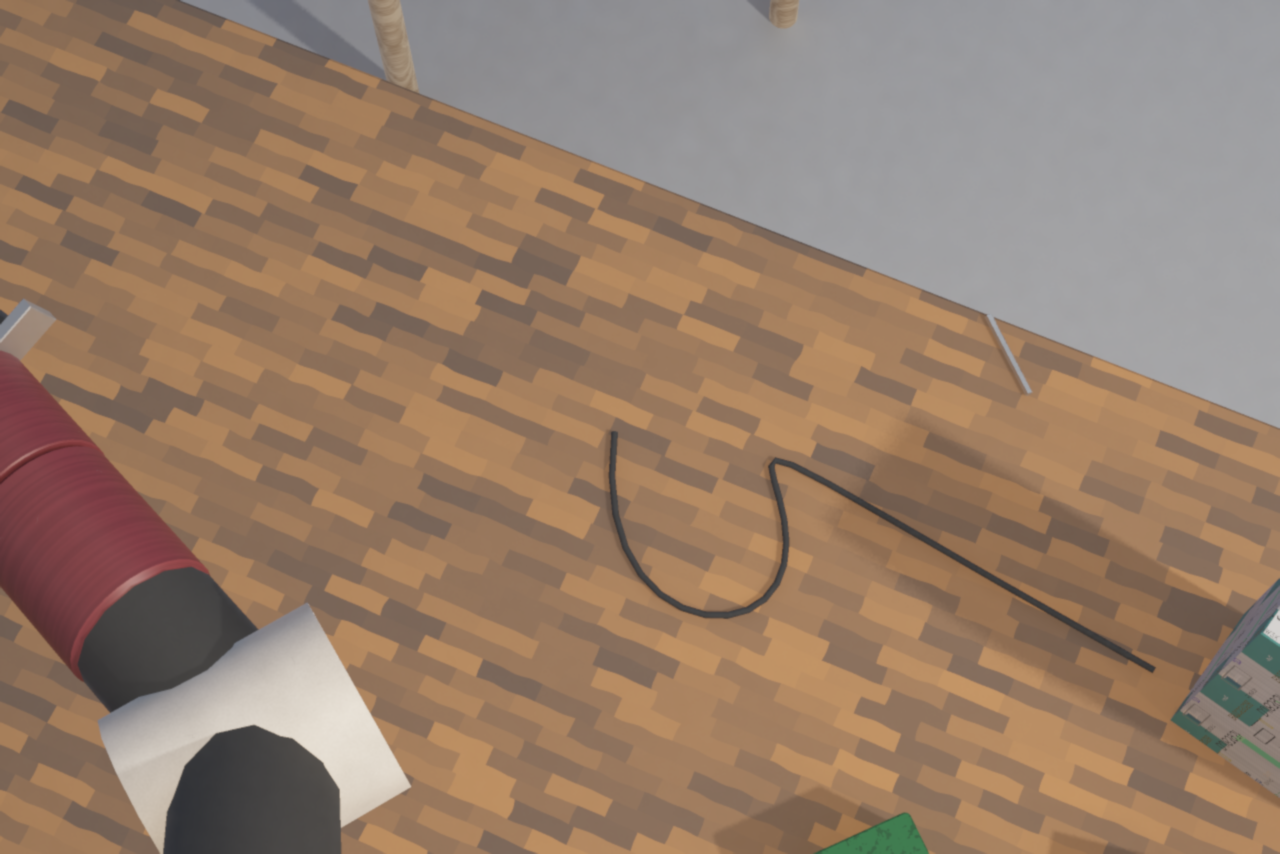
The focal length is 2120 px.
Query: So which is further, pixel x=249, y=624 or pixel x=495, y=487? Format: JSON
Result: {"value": "pixel x=495, y=487"}
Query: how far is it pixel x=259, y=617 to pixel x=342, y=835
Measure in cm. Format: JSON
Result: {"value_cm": 12.0}
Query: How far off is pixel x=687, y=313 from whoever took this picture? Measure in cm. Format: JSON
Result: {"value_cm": 113.6}
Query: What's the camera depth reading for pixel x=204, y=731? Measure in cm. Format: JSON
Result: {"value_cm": 73.8}
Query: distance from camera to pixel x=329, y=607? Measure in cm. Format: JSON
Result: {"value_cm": 108.0}
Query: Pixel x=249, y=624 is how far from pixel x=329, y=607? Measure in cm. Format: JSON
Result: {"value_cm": 29.0}
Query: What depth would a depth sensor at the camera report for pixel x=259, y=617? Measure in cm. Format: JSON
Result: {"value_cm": 107.9}
